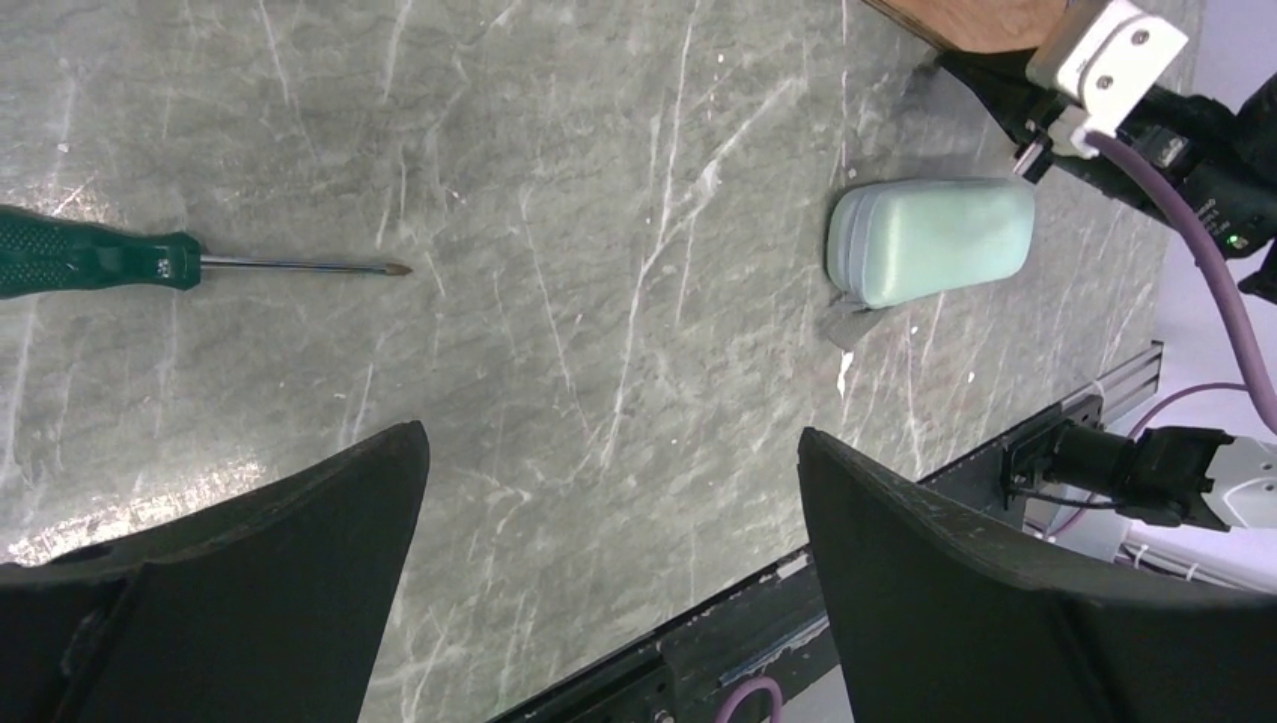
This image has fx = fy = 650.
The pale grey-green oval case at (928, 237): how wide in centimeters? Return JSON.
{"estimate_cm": 7.2}
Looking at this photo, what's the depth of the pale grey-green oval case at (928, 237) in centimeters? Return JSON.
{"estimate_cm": 39.4}
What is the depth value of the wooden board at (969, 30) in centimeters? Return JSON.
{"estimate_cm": 43.8}
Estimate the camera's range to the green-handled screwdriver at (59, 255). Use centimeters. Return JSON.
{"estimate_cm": 19.2}
